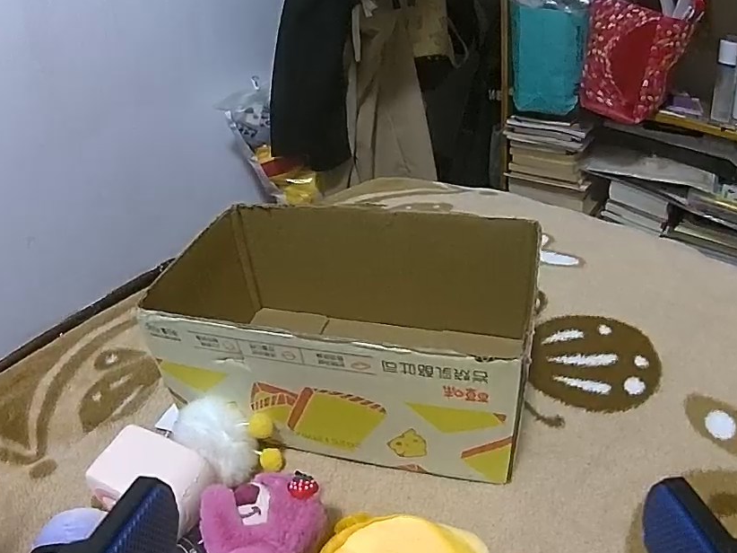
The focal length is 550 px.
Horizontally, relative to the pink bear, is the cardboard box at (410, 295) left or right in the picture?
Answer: right
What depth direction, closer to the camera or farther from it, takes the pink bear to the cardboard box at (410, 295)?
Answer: farther
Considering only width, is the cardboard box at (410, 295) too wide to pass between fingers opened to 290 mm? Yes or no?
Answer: no
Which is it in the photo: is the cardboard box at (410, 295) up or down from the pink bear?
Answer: up
